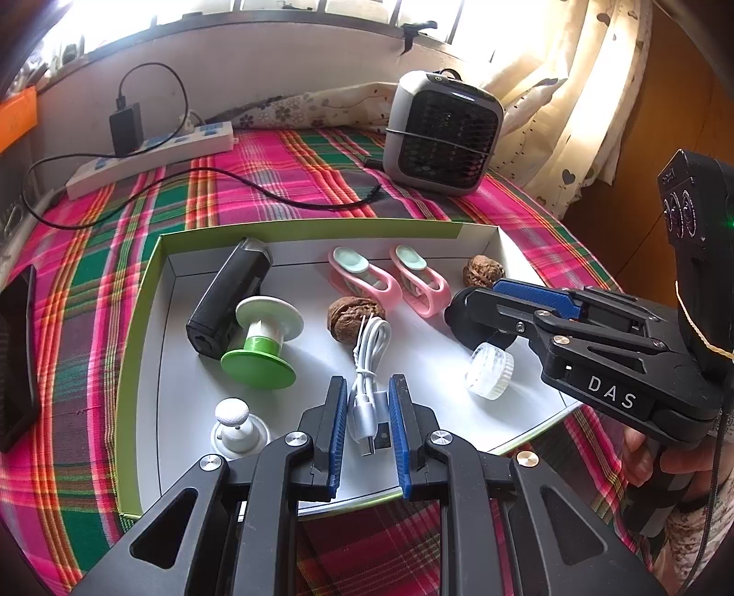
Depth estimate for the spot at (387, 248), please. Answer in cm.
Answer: roughly 18.7 centimetres
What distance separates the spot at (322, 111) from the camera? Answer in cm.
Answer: roughly 35.4 centimetres
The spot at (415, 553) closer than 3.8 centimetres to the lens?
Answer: no
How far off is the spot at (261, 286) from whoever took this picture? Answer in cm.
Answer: roughly 16.2 centimetres
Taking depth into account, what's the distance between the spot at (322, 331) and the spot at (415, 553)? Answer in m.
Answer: roughly 0.123 metres
